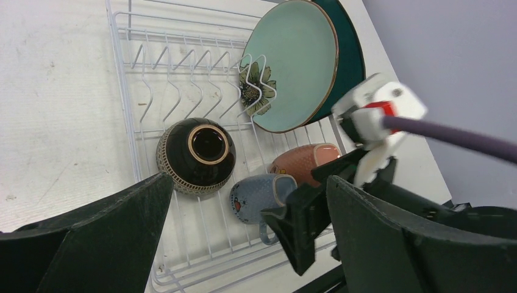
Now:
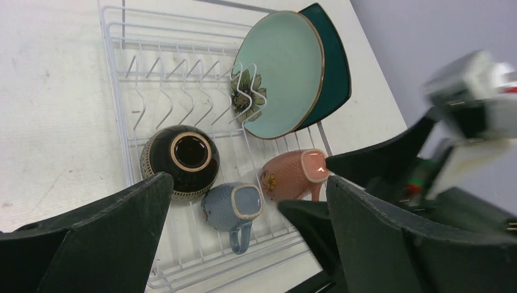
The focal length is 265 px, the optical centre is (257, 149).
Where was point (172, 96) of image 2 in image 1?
[179, 88]
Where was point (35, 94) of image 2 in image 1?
[39, 85]
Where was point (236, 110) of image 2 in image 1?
[245, 103]
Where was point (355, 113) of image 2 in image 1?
hidden
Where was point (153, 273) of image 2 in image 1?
[159, 270]
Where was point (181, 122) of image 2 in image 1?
[188, 115]
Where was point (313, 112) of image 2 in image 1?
[325, 104]
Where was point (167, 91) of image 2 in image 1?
[174, 83]
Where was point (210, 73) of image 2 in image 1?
[218, 65]
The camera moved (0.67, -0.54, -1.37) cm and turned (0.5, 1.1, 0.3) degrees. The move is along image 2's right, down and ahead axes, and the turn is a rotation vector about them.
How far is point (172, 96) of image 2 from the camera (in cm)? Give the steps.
Same point in image 1: (179, 88)
Lens distortion: small
Without the rotation = (179, 88) rotated by (-0.5, -1.1, -0.3) degrees = (173, 91)
Parallax in y = 91 - 96 = -5 px, too small to triangulate
Depth: about 45.0 cm
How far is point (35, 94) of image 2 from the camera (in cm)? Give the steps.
Same point in image 1: (39, 85)
Lens distortion: small
Without the rotation = (39, 85) rotated by (-0.5, -1.1, -0.3) degrees = (30, 88)
Parallax in y = 88 - 94 = -6 px, too small to triangulate
Depth: about 35.6 cm
